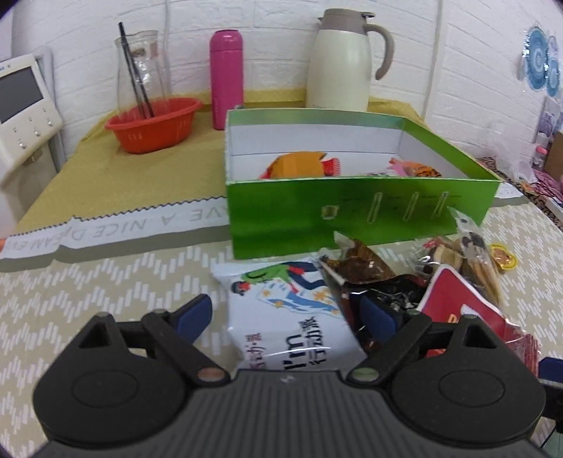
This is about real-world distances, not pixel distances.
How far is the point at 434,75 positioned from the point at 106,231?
816 mm

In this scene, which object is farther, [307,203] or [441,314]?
[307,203]

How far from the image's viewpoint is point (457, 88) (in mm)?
601

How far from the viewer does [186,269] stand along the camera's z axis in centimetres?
19.7

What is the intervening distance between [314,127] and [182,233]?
9.48 inches

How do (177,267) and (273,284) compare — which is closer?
(273,284)

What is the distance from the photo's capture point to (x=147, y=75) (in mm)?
337

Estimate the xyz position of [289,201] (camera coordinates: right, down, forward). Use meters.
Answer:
(0.000, -0.022, 0.180)

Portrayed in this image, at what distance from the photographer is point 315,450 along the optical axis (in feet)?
0.122

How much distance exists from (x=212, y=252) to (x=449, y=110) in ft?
2.692

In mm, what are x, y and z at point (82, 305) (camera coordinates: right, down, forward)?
(-167, 57, 157)

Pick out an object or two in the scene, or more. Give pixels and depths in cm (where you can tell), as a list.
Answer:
- pink bottle [227,77]: 40.9 cm
- dark brown pack [362,264]: 17.2 cm
- glass carafe [140,70]
- green box [359,215]: 20.1 cm
- white snack bag [288,317]: 13.8 cm
- cream thermos jug [346,60]: 41.0 cm

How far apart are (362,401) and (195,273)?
17.1cm

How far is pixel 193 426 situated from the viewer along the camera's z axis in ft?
0.135

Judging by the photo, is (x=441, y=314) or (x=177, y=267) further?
(x=177, y=267)

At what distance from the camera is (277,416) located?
0.047 m

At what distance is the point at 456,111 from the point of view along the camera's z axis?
2.146ft

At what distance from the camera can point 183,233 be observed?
22.9 centimetres
